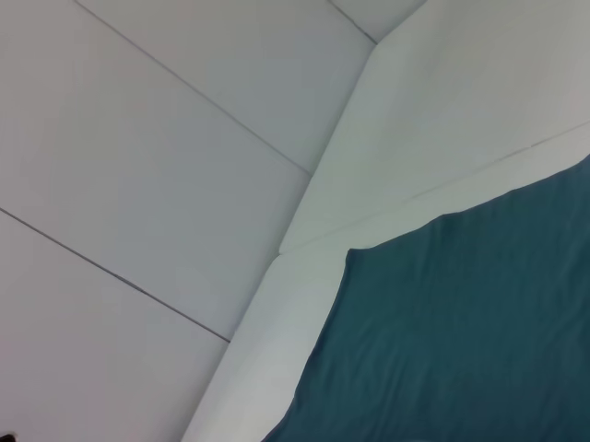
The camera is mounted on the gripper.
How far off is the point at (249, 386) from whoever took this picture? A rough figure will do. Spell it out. eight hundred thirty-five millimetres
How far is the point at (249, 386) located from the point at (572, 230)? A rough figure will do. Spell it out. five hundred thirty-eight millimetres
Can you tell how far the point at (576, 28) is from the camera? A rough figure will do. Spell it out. six hundred twenty-eight millimetres
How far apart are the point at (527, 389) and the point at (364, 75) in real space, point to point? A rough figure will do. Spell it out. one thousand millimetres
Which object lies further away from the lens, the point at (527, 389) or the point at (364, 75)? the point at (364, 75)
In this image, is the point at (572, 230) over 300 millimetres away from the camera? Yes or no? yes
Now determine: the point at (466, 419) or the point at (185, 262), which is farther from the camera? the point at (185, 262)
